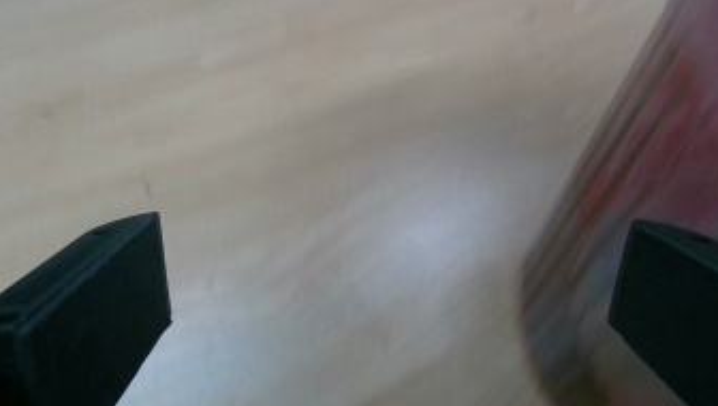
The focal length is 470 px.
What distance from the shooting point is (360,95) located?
294mm

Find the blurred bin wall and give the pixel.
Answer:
(706, 122)

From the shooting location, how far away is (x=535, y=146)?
0.278 metres

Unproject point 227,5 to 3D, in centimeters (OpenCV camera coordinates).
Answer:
(-9.7, -14.6, 34.4)

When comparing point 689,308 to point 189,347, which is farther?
point 189,347

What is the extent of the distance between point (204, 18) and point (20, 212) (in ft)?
0.605

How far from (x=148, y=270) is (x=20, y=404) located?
3.0 cm

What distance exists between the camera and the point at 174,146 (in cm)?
25.5

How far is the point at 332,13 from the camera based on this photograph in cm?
34.8

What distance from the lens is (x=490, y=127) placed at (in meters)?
0.286

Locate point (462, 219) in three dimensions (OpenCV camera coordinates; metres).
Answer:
(0.053, 0.008, 0.240)

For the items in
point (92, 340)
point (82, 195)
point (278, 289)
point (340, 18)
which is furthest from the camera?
point (340, 18)

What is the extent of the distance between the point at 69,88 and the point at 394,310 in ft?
0.772

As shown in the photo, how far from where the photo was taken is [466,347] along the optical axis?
0.198m

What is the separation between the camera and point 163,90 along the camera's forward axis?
0.282m

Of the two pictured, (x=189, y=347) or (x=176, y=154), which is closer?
(x=189, y=347)

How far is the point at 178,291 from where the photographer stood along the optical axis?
20.2 centimetres

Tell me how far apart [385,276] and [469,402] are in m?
0.064
